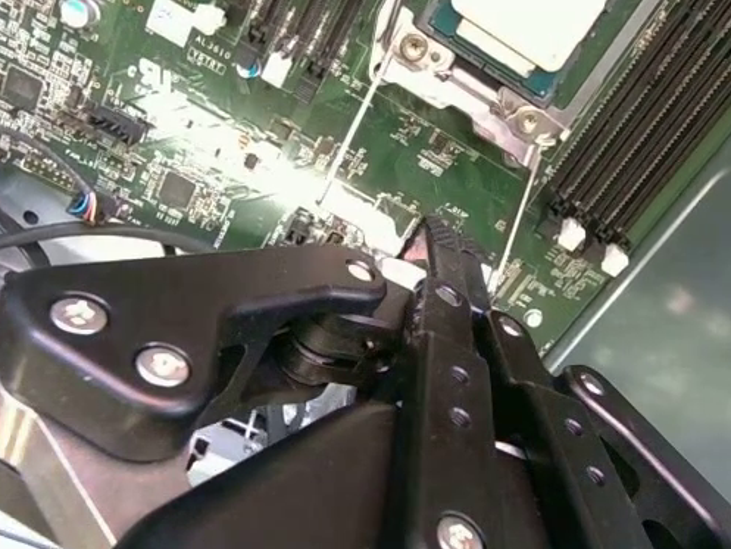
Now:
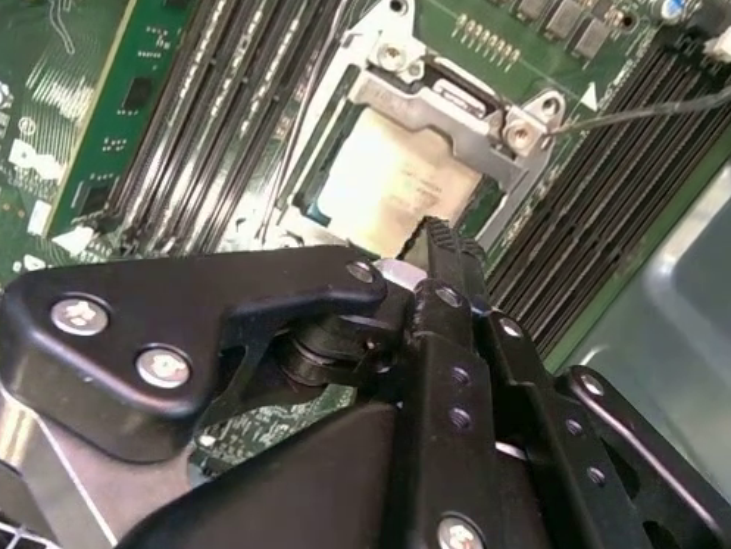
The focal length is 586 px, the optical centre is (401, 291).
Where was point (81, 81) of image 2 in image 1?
out of view
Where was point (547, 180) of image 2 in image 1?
out of view
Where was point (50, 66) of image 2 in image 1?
out of view
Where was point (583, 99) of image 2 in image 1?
out of view
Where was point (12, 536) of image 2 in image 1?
hidden
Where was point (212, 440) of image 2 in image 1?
hidden
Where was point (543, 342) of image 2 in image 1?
[664, 168]
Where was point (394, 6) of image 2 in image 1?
out of view
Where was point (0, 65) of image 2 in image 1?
out of view
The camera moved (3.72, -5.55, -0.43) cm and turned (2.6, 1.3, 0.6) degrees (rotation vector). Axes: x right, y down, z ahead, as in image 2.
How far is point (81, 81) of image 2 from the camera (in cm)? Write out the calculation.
Match in image 1: out of view, so can't triangulate
Depth by eye ≈ 17.5 cm
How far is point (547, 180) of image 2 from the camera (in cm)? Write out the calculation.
Match in image 1: out of view, so can't triangulate
Depth by eye ≈ 19.4 cm
